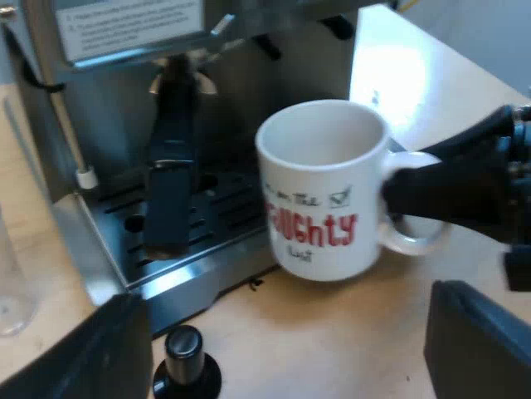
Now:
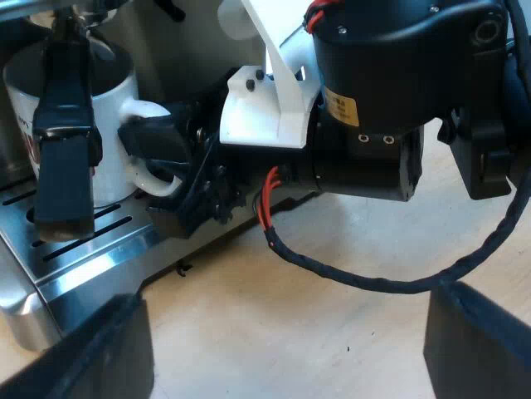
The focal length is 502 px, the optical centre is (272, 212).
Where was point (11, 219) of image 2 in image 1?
[109, 224]
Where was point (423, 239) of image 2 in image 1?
[493, 279]
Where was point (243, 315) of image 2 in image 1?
[306, 335]
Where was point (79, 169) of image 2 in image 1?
[180, 198]
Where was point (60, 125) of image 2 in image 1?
[167, 158]
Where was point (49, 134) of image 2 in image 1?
[158, 165]
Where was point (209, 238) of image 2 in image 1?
hidden
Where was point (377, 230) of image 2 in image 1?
[446, 265]
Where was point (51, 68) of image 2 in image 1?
[161, 105]
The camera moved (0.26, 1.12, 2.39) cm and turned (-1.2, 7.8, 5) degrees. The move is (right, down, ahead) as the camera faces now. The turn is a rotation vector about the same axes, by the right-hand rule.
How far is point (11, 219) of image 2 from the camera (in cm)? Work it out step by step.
Same point in image 1: (109, 224)
Lens distortion: small
Without the rotation = (109, 224) rotated by (1.2, -7.8, -5) degrees = (31, 232)
Parallax in x = 31 - 11 = 20 px
Pixels from centre = 31 - 272 = -241 px
Depth = (focal length * move right - pixels from centre * move ahead) / parallax = (502 * 0.26 - (-241) * 2.39) / 20 = (130.52 - (-575.99)) / 20 = 706.51 / 20 = 35.3 cm
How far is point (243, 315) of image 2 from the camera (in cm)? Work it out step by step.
Same point in image 1: (306, 335)
Lens distortion: small
Without the rotation = (306, 335) rotated by (1.2, -7.8, -5) degrees = (248, 323)
Parallax in y = 323 - 315 = 8 px, too small to triangulate
Depth by eye ≈ 39.0 cm
